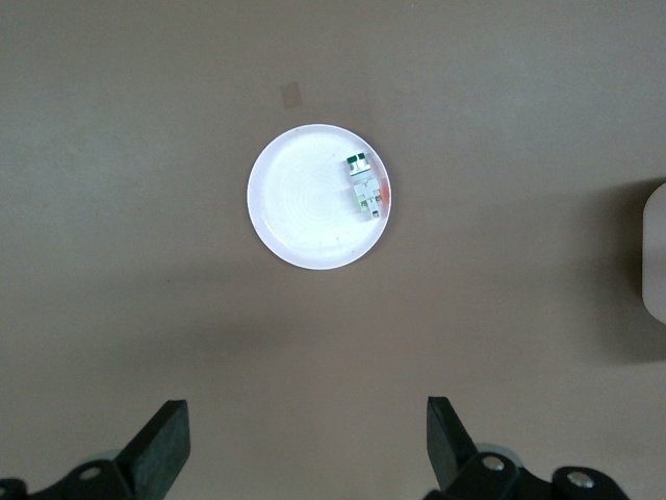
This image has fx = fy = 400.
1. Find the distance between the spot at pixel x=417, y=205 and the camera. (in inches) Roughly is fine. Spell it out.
Twenty-one inches.
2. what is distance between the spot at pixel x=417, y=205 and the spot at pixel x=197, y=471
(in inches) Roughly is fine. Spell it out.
Twenty inches.
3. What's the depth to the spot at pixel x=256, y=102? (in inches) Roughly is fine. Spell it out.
Twenty inches.
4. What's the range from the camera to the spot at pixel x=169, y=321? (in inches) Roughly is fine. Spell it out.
Twenty-two inches.
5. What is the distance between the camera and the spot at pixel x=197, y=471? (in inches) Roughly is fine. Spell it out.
Twenty-four inches.
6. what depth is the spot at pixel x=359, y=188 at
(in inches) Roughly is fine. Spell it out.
Nineteen inches.
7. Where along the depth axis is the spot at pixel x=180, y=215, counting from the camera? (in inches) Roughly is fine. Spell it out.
Twenty-one inches.
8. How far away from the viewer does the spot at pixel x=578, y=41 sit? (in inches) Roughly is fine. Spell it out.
Nineteen inches.
